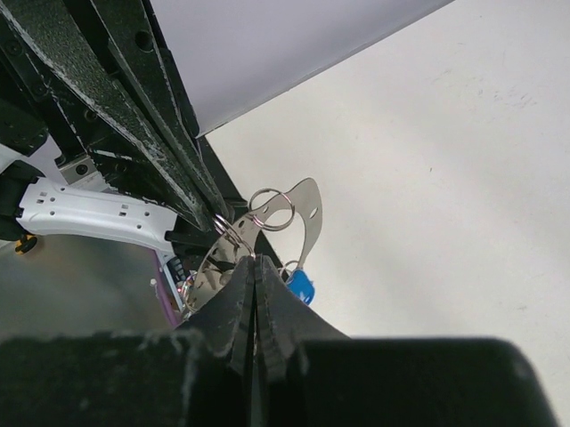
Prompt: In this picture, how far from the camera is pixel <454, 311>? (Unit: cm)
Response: That's 50.4 centimetres.

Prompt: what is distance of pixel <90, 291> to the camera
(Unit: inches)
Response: 23.4 inches or so.

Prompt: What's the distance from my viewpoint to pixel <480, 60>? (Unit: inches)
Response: The camera is 27.5 inches from pixel <480, 60>.

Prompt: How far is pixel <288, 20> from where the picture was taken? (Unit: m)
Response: Maybe 0.686 metres.

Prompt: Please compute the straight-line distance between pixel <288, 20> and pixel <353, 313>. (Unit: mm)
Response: 513 millimetres or so.

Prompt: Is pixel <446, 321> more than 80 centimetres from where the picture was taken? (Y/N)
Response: N

